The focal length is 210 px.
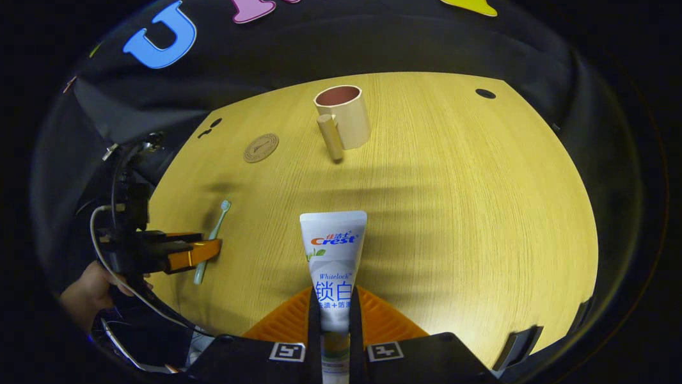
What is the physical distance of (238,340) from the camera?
58 millimetres

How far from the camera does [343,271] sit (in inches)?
4.91

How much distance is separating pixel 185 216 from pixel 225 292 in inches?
9.77

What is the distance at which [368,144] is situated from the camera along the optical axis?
1.129 ft

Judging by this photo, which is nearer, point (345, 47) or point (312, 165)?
point (312, 165)

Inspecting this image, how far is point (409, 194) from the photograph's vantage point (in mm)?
270

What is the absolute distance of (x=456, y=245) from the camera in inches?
8.34

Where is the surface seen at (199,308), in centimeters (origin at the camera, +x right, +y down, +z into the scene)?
(-24.3, 22.7, 23.4)

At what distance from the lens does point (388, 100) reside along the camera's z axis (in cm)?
41.4

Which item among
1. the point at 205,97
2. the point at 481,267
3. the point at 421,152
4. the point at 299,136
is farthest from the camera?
the point at 205,97

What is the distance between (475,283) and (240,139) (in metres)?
0.584

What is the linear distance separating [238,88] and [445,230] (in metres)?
0.764

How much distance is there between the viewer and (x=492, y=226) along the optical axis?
0.685ft

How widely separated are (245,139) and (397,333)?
531 millimetres

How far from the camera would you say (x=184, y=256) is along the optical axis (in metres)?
0.209

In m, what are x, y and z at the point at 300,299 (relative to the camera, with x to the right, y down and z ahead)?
(-0.027, 0.081, 0.118)

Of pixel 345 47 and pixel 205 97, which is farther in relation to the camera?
pixel 205 97

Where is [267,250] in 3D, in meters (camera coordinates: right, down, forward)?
(-0.106, 0.096, 0.274)

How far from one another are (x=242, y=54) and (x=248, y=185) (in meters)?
0.466

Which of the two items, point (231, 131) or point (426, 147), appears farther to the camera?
point (231, 131)

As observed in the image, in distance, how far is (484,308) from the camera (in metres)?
0.156

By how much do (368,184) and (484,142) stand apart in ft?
0.754

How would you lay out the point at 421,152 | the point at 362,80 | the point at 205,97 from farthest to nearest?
the point at 205,97, the point at 362,80, the point at 421,152
